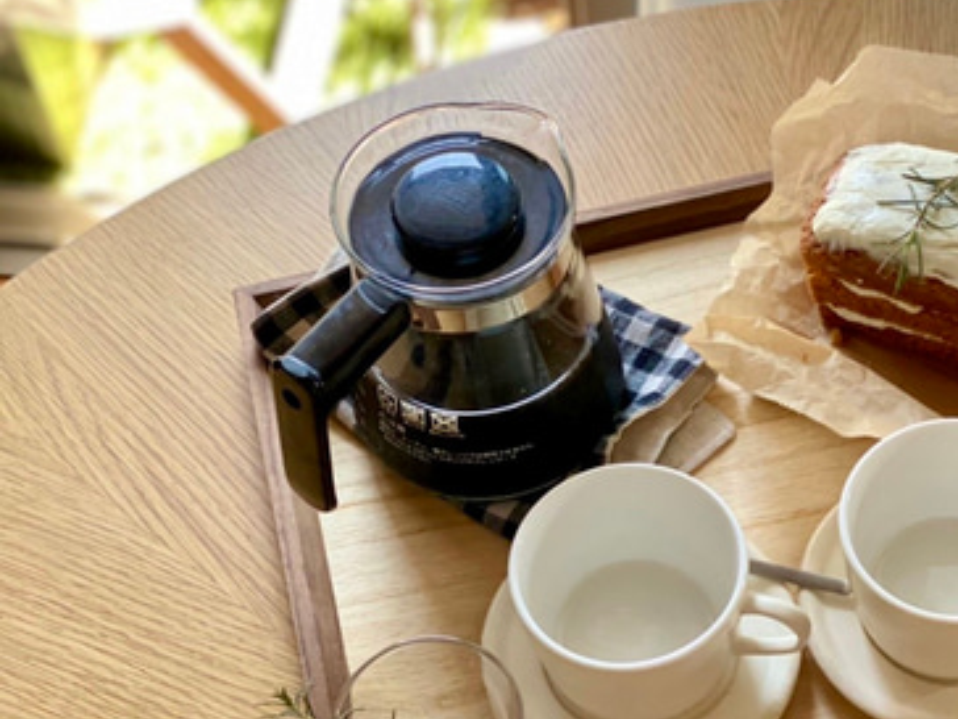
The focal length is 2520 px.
Along its longest axis, how long is the blue checkered napkin? Answer: 7.1 in
Let me check the distance from the glass coffee pot at (456, 312) to the blue checkered napkin at (630, 330). Answer: 5.3 in
How wide is the white teacup at (640, 596) from the gripper's point of view? Answer: 3.7 in
